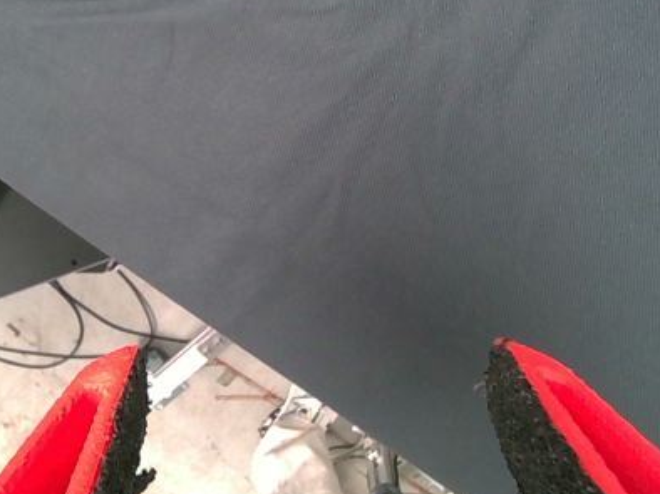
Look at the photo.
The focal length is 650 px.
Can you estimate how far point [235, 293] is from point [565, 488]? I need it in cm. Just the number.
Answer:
21.5
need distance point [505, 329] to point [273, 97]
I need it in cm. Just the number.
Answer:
14.2
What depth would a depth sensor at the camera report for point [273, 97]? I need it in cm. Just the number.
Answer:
24.5
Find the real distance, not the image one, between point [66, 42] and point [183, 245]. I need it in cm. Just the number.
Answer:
9.4
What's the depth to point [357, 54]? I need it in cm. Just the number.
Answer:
24.0
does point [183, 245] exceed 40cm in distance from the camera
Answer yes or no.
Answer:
no
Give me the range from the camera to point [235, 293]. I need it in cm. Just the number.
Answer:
28.0
